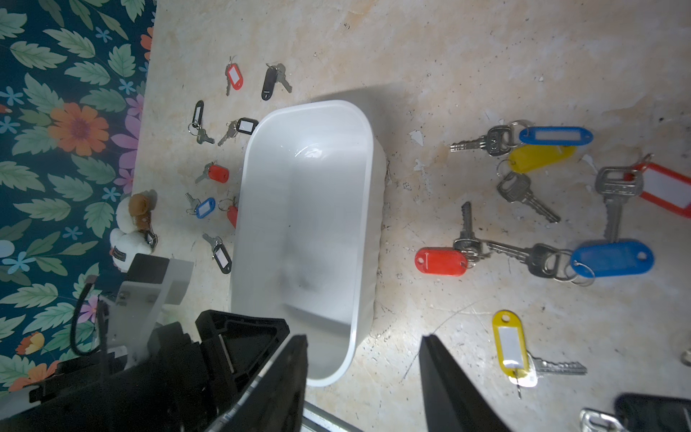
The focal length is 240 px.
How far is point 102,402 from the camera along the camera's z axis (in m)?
0.139

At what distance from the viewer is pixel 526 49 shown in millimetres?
216

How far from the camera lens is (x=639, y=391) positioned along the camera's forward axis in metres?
0.168

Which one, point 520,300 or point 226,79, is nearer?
point 520,300

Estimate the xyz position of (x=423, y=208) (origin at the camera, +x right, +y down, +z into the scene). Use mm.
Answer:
(72, -3, 246)

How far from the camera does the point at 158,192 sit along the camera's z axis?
49.3 cm

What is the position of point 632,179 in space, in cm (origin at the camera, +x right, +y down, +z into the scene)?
(20.7, -2.2, 17.8)

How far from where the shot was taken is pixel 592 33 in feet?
0.644

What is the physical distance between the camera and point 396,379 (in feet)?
0.800

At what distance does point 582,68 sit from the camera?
197 mm

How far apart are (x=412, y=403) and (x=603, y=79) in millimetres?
309

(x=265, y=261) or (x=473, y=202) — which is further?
(x=265, y=261)

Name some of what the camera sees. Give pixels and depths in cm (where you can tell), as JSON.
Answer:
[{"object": "plastic tag", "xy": [441, 262], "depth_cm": 23.1}, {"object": "storage box", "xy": [367, 224]}, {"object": "keys", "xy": [527, 196], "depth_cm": 20.7}]

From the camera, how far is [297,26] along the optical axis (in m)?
0.347

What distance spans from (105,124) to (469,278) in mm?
771

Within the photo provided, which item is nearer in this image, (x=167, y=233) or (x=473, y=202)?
(x=473, y=202)

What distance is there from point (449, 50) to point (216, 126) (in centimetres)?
37.7

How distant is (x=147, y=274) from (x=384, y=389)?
0.240 m
